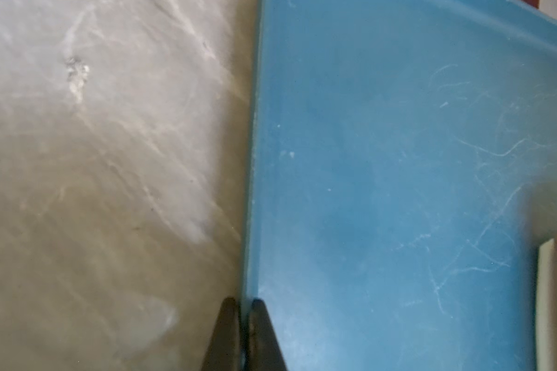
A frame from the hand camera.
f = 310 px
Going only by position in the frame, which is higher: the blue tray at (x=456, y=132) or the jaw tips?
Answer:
the blue tray at (x=456, y=132)
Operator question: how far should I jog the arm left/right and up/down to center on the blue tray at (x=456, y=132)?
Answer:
10.2 centimeters right; 2.5 centimeters up
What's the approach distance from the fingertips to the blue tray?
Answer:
6.9 centimeters
